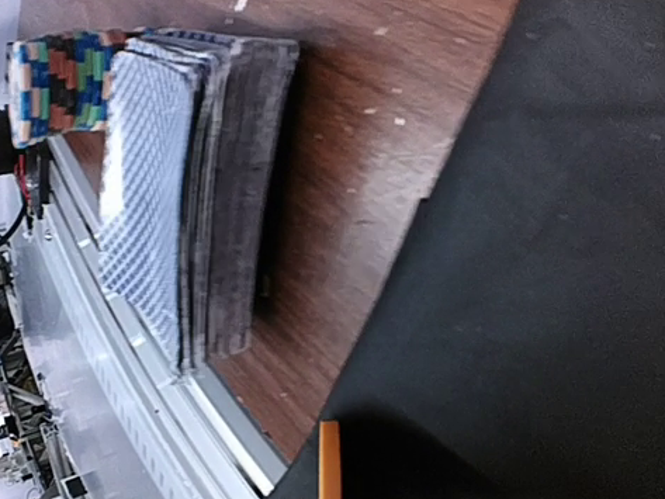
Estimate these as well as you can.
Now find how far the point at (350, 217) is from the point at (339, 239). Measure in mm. 7
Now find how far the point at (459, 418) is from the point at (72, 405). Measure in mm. 475
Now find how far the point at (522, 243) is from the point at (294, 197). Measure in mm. 67
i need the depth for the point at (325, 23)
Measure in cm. 10.5
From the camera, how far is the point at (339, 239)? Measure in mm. 114
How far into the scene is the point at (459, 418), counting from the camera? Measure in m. 0.086
